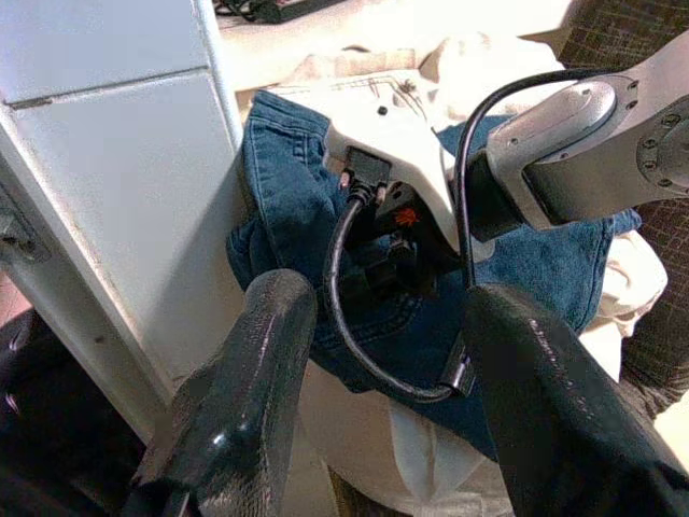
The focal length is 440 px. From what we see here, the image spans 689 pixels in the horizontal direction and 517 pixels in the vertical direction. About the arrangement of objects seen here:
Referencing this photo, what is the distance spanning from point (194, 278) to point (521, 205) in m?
0.244

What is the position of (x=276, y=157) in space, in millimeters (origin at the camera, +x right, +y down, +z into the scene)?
(-50, -69, 305)

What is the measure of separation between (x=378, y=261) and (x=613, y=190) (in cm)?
11.9

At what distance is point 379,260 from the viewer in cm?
24.9

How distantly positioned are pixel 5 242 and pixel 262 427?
0.293 m

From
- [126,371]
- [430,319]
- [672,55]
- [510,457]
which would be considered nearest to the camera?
[510,457]

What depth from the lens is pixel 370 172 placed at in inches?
7.93

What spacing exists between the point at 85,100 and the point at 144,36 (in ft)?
0.159

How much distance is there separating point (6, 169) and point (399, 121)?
21.5 centimetres

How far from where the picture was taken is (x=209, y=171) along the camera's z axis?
0.297 m

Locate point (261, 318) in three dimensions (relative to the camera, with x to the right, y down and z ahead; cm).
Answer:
(-1.5, 1.0, 7.5)

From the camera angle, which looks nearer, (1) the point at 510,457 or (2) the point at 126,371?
(1) the point at 510,457

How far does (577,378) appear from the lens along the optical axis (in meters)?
0.063

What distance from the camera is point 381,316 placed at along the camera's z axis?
270 millimetres

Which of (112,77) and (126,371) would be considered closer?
(112,77)

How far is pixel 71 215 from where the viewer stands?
275 millimetres

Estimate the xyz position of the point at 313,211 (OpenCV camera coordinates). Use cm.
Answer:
(-2.3, -3.0, 28.9)

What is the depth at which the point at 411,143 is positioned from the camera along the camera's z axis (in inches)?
8.25

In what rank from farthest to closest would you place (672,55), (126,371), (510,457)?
(126,371) → (672,55) → (510,457)

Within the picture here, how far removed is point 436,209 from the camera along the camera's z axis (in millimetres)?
212

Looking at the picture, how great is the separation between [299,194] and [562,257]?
189 millimetres

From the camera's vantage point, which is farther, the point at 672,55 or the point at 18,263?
the point at 18,263

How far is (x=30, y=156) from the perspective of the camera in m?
0.242
